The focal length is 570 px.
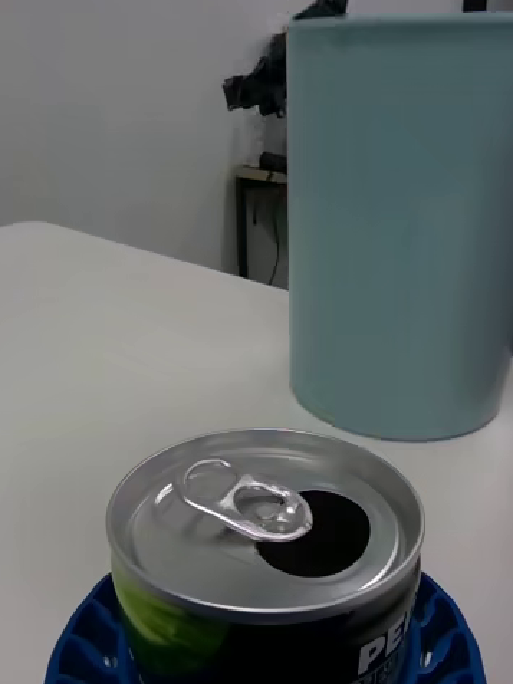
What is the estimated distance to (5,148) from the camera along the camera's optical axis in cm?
128.7

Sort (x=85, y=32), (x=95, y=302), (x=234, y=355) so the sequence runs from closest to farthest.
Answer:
1. (x=234, y=355)
2. (x=95, y=302)
3. (x=85, y=32)

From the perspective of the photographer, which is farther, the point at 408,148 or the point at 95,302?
the point at 95,302

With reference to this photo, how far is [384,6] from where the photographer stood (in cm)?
227.8

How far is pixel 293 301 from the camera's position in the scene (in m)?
0.360

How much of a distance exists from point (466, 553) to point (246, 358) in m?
0.229

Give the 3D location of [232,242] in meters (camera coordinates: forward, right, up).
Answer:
(1.944, -0.083, 0.334)

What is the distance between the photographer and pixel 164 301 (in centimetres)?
55.3

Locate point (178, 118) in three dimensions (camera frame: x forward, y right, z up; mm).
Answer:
(1639, -219, 628)

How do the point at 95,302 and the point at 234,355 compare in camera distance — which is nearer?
the point at 234,355

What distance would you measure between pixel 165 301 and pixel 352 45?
1.095ft

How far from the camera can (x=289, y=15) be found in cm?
187.1

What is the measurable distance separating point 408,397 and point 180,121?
150.3 cm

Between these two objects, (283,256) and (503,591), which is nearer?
(503,591)

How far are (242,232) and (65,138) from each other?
2.337ft

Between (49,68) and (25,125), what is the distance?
14.3cm

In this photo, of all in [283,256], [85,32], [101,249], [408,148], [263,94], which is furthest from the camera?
[283,256]

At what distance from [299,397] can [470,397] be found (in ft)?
0.361

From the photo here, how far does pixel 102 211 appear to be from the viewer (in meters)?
1.523

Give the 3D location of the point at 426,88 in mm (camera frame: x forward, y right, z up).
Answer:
(254, 74, 111)

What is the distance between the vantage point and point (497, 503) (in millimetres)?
292

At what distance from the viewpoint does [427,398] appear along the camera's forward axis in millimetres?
329

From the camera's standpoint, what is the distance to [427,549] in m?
0.265
